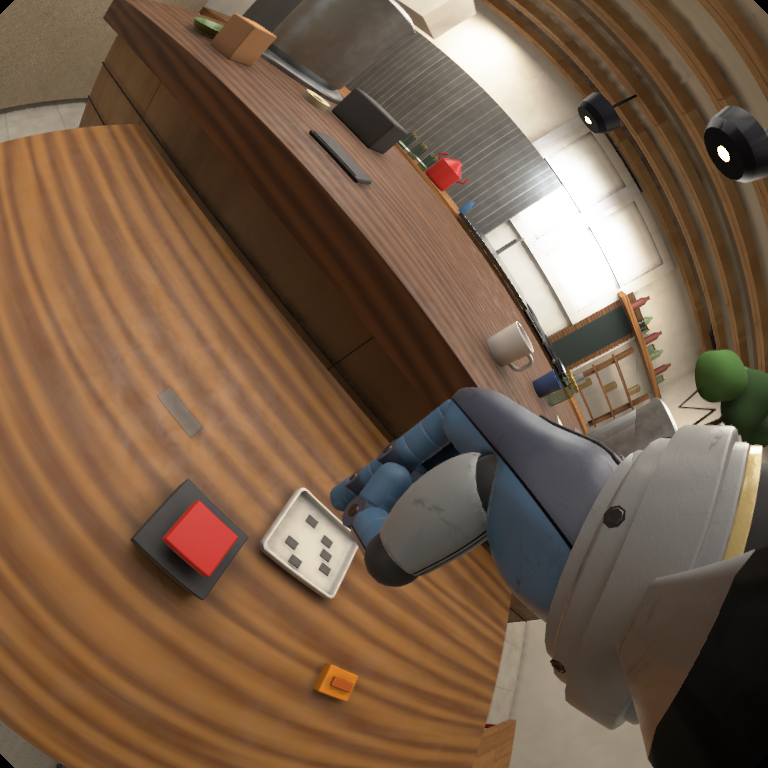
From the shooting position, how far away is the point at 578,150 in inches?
94.85

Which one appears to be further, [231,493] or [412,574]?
[231,493]

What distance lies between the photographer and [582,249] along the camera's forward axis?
9.797ft

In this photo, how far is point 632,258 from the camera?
277.8 centimetres

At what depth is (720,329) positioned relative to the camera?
2.138 m

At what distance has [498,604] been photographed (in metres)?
0.719

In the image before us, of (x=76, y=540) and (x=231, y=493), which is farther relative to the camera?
(x=231, y=493)

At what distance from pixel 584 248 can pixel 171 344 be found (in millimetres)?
3966

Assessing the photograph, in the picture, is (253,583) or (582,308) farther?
(582,308)

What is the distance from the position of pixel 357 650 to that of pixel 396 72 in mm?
4486

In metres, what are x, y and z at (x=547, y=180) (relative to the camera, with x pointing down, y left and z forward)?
(-2.183, -1.754, 2.653)

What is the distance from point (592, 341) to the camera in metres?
3.409

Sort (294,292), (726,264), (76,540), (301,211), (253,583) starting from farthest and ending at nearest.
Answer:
(726,264), (294,292), (301,211), (253,583), (76,540)

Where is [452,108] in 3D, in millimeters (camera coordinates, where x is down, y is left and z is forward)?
(-3006, -747, 2543)

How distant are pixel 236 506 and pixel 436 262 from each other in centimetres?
67.5

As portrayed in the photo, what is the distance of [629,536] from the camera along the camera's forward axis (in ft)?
0.106

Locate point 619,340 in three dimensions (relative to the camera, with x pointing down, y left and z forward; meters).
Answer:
(-0.546, -2.955, 3.257)

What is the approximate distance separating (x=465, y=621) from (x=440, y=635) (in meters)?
0.107

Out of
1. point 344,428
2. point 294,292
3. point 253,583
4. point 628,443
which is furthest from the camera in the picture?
point 628,443

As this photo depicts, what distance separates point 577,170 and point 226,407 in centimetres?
396.9

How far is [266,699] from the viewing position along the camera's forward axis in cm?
25.4

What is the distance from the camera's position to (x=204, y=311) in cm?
46.8

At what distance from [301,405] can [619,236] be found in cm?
398.3
